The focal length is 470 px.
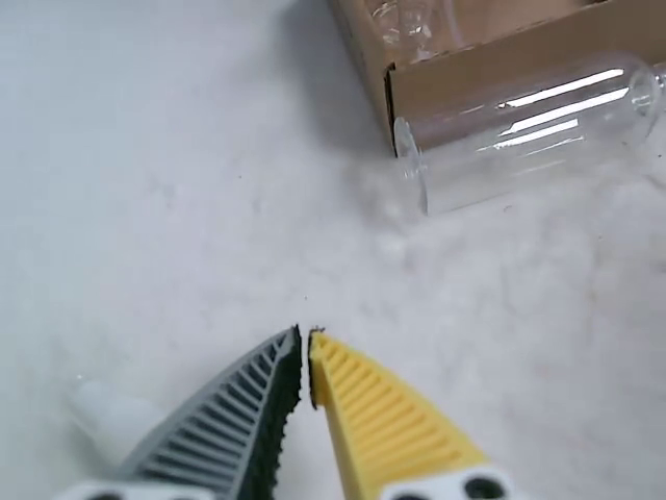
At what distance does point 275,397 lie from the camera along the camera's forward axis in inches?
4.14

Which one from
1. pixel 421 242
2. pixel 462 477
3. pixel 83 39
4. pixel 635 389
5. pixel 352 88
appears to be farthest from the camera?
pixel 83 39

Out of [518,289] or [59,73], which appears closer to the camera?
[518,289]

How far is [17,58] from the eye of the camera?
0.32m

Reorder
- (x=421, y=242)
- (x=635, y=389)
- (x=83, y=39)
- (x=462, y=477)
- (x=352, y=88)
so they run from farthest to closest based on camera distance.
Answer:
(x=83, y=39)
(x=352, y=88)
(x=421, y=242)
(x=635, y=389)
(x=462, y=477)

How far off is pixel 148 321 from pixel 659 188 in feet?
0.72

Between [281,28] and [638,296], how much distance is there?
0.23 metres

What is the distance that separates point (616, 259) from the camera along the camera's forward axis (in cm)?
18.0

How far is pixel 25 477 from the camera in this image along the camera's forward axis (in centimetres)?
17.8

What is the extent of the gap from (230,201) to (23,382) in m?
0.12

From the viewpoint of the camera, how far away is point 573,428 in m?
0.16

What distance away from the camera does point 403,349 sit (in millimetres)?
178

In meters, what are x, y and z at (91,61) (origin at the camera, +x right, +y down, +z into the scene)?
(-0.153, -0.120, 0.298)

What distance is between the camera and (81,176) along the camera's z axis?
250 mm

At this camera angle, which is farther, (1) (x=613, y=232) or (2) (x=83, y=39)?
(2) (x=83, y=39)

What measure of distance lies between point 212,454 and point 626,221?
17.8 centimetres

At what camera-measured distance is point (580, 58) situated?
190 millimetres

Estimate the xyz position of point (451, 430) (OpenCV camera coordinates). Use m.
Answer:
(0.022, 0.034, 0.090)

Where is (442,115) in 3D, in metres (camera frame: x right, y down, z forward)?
(0.046, -0.058, 0.198)

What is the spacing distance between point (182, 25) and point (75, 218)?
5.72 inches

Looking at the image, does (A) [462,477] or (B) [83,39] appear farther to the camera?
(B) [83,39]

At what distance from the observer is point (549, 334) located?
6.75 inches

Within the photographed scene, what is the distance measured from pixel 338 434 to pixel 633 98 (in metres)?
0.21
